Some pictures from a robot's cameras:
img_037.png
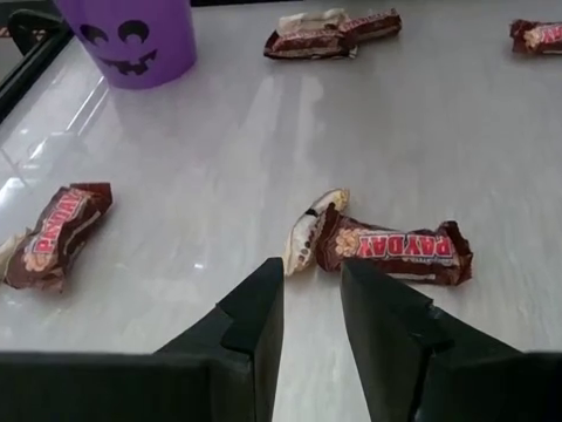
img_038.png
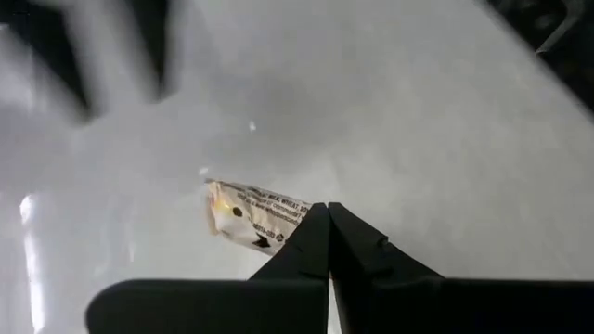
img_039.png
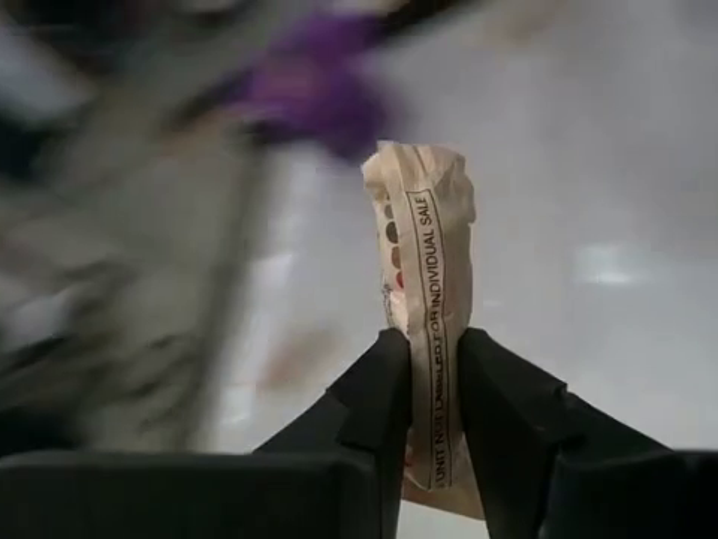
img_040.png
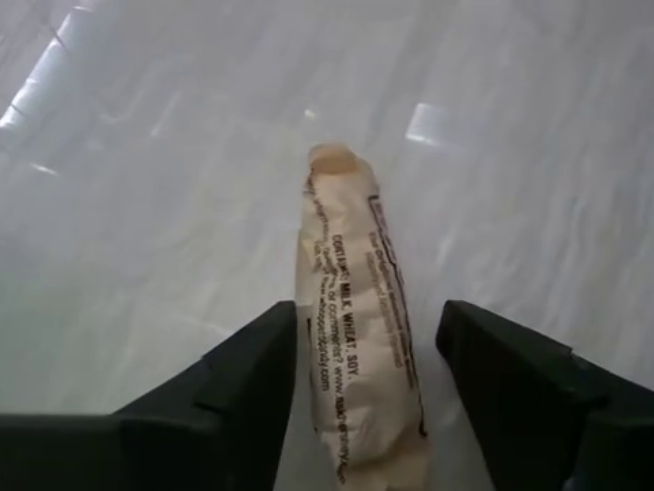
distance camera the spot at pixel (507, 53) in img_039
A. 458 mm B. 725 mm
A

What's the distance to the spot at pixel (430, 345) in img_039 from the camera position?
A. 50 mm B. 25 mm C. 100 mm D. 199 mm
C

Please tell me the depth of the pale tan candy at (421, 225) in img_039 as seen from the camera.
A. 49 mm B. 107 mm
B

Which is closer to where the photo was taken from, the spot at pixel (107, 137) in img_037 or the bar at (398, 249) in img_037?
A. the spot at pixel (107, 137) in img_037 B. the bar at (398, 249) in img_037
B

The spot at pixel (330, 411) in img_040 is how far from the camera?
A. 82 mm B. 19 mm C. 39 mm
A

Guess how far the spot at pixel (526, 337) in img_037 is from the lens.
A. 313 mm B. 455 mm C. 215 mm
C

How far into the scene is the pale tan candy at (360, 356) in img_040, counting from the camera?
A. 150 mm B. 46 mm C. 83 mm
C

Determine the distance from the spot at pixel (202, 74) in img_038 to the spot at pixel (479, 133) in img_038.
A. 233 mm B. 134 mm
A

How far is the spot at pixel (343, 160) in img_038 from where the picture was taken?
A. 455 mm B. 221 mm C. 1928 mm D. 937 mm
B

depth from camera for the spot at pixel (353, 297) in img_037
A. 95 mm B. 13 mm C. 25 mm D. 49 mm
A

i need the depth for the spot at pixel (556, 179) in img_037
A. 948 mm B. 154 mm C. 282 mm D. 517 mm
C

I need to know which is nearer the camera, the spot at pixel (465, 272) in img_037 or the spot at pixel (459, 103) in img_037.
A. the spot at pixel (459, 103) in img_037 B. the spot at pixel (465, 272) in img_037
B

